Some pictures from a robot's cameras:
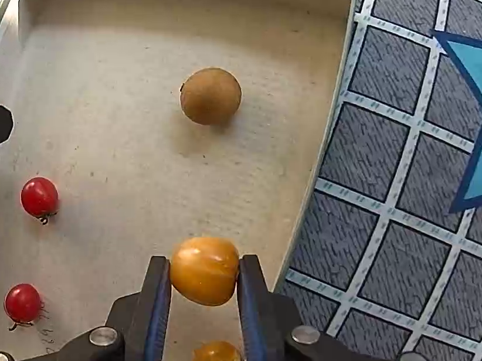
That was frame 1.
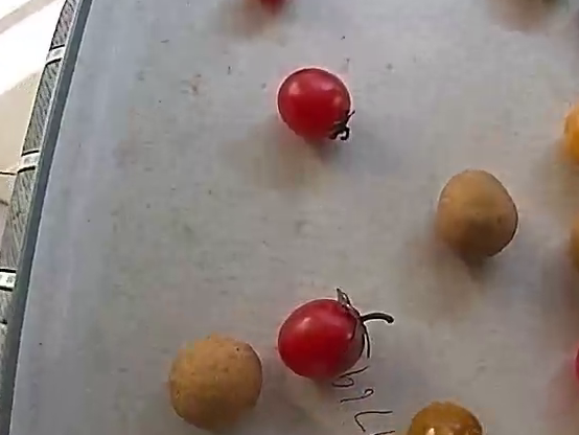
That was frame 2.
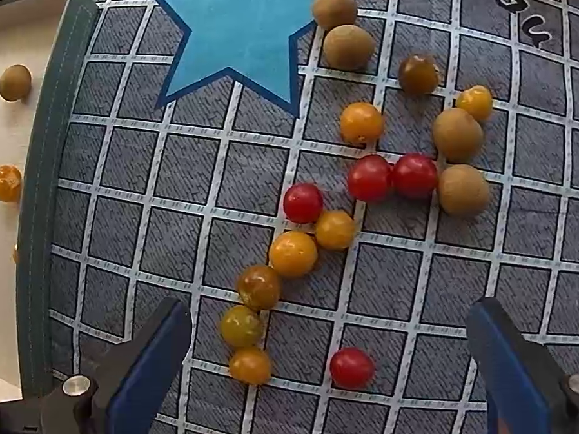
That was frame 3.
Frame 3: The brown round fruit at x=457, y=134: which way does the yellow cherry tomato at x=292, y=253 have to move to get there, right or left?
right
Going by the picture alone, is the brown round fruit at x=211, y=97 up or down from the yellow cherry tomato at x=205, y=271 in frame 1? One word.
up
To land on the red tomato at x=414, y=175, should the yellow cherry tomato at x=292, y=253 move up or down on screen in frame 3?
up
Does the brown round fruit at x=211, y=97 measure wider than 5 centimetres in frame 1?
no
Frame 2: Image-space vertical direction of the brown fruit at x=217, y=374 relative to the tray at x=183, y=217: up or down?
down
